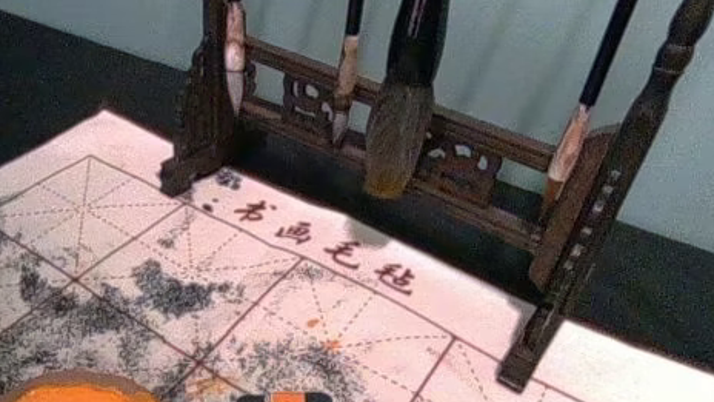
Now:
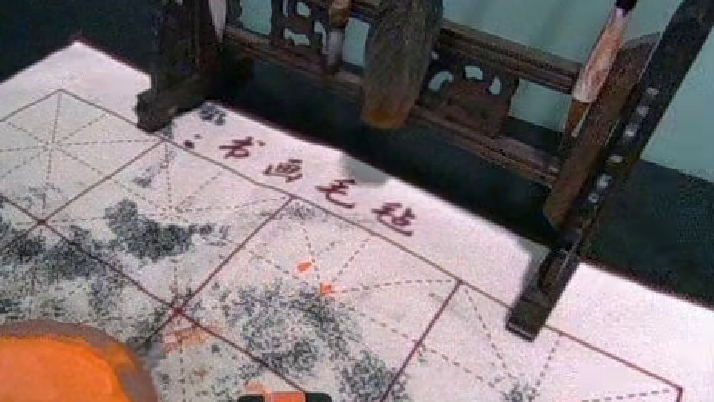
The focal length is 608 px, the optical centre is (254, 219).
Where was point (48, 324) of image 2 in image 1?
[83, 374]
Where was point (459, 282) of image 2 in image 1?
[454, 338]
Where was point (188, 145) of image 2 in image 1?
[207, 208]
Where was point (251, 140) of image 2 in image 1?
[264, 204]
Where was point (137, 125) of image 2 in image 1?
[160, 190]
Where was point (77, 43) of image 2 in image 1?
[104, 112]
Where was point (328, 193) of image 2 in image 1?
[334, 254]
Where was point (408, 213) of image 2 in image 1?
[407, 273]
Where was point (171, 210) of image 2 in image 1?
[192, 269]
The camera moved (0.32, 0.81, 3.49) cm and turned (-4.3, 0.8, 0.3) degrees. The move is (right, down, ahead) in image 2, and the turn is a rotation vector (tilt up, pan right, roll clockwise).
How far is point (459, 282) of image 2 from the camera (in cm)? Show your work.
In image 1: (454, 338)
Lens distortion: small
Corrected for the turn = (454, 338) rotated by (4.3, -0.8, -0.3) degrees = (443, 290)
Shift in x = 443 − 459 = -16 px
Pixels from centre = 443 − 254 = 189 px
Depth = (focal length × move right − pixels from centre × move ahead) ÷ shift = (608 × 0.32 − 189 × 3.49) ÷ (-16) = (194.56 − 659.61) ÷ (-16) = -465.05 ÷ (-16) = 29.1 cm
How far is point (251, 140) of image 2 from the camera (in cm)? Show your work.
In image 1: (264, 204)
Lens distortion: small
Corrected for the turn = (264, 204) rotated by (4.3, -0.8, -0.3) degrees = (255, 158)
Shift in y = 158 − 140 = 18 px
Pixels from centre = 158 − 219 = -61 px
Depth = (focal length × move down − pixels from centre × move ahead) ÷ shift = (608 × 0.81 − (-61) × 3.49) ÷ 18 = (492.48 − (-212.89)) ÷ 18 = 705.37 ÷ 18 = 39.2 cm
